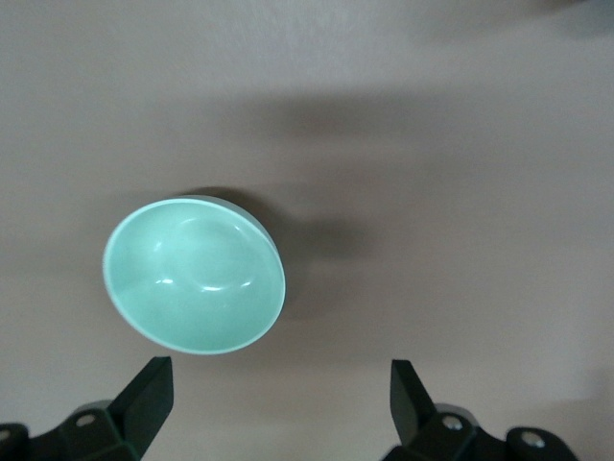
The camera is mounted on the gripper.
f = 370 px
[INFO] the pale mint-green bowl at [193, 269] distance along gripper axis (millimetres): 159
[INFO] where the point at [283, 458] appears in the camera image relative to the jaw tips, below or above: below
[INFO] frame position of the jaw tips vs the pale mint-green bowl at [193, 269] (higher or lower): lower
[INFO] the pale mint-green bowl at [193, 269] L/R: left
